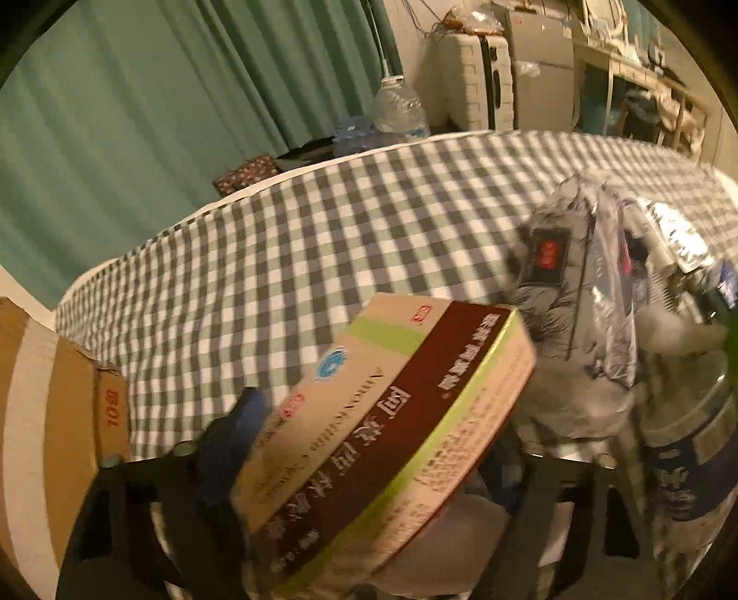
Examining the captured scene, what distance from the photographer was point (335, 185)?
7.86 inches

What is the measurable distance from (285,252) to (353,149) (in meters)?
1.222

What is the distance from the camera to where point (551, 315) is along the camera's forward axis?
88 mm

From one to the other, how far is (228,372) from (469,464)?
0.143 meters

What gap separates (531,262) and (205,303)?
20.7cm

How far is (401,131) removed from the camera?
1044mm

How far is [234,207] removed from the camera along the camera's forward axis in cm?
22.1

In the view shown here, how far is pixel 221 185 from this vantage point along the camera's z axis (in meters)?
1.112

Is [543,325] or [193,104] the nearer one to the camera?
[543,325]

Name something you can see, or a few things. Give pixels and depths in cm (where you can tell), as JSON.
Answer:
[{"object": "cardboard box", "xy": [50, 424]}, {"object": "checked bed", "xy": [286, 258], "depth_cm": 18.5}, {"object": "tan carton", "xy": [382, 438]}]

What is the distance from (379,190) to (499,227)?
86 mm

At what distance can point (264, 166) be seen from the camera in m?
1.245

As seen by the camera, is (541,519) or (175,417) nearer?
(541,519)

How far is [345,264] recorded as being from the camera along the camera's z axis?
170 millimetres

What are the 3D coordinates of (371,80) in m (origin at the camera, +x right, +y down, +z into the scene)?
(0.075, -1.376, 1.241)

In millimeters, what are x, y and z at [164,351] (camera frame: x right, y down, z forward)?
(-148, 27, 181)

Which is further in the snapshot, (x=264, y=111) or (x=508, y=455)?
(x=264, y=111)

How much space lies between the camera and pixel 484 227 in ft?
0.511
